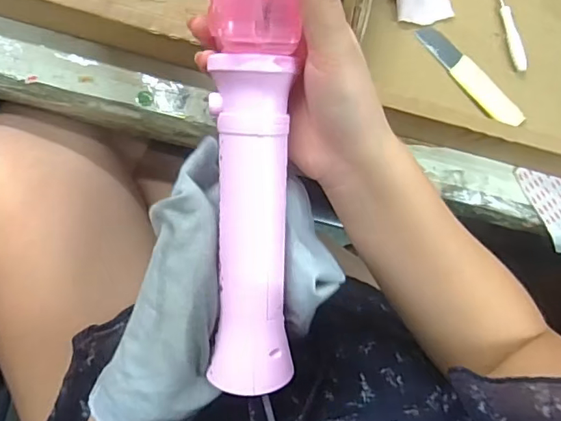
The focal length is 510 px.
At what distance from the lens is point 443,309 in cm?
32.2

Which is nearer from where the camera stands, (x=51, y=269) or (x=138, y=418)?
(x=138, y=418)

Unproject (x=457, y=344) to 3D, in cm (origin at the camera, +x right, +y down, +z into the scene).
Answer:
(11.4, 8.6, 33.3)

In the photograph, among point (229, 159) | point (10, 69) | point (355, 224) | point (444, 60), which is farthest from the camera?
point (444, 60)

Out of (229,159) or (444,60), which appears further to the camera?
(444,60)

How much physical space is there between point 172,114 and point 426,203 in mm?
184

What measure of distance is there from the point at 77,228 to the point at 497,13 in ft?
1.19

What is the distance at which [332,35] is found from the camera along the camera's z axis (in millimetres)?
240

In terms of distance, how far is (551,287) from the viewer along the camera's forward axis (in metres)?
0.90

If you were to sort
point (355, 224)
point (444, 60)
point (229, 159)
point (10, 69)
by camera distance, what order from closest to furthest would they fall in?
1. point (229, 159)
2. point (355, 224)
3. point (10, 69)
4. point (444, 60)

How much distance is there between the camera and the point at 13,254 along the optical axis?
0.36 metres

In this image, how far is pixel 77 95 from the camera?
0.35 meters

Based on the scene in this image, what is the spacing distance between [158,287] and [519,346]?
0.23 m

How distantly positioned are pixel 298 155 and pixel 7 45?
22.4 centimetres

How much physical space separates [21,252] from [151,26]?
0.18 m

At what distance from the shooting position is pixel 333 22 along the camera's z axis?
23.8cm

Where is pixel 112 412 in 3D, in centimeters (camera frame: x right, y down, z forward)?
(-9.6, 11.5, 29.9)

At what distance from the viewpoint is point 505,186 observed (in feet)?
1.30

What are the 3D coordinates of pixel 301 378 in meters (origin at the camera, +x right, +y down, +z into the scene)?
(0.015, 0.120, 0.375)

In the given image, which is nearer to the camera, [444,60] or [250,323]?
[250,323]

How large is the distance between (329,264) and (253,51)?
0.453 ft

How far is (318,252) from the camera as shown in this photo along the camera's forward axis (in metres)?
0.31

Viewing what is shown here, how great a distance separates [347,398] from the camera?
0.36 m
